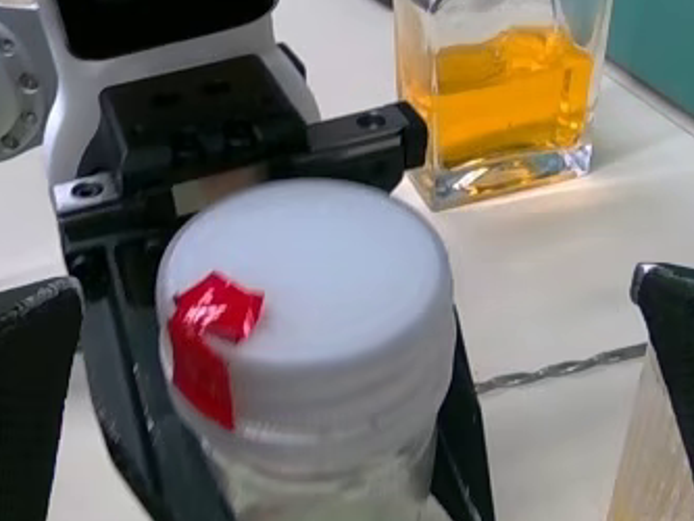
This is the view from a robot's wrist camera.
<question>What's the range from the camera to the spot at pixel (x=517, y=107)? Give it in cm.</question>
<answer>Roughly 40.2 cm</answer>
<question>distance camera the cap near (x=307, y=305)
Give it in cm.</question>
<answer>Roughly 9.7 cm</answer>
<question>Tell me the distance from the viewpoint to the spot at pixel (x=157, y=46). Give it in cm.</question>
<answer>Roughly 15.5 cm</answer>
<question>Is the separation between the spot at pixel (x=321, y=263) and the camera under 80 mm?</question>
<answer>Nope</answer>
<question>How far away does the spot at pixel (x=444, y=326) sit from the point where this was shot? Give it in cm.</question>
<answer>Roughly 10.1 cm</answer>
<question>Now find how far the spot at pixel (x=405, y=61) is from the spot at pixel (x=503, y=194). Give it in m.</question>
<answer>Roughly 0.088 m</answer>
